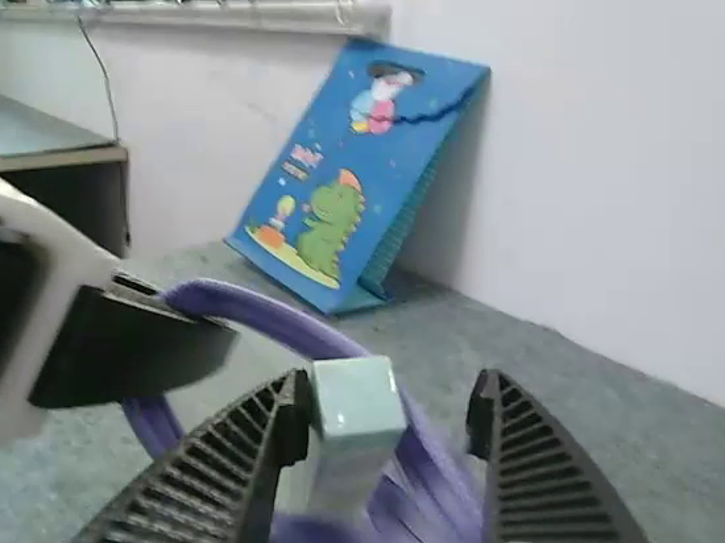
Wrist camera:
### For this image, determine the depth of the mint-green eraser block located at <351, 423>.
Approx. 11.6 cm

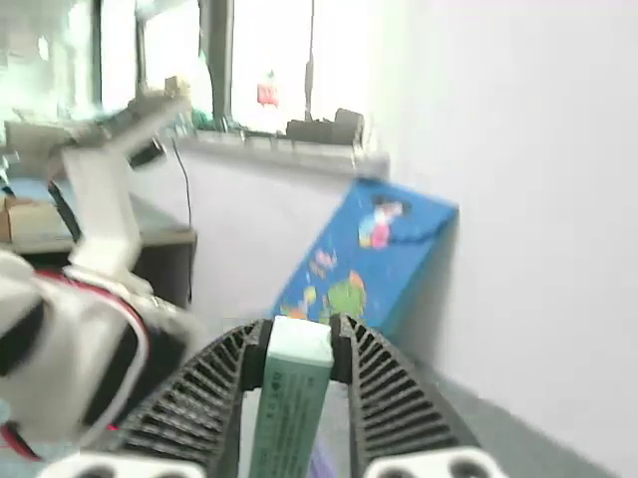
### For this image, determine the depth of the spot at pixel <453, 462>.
Approx. 7.4 cm

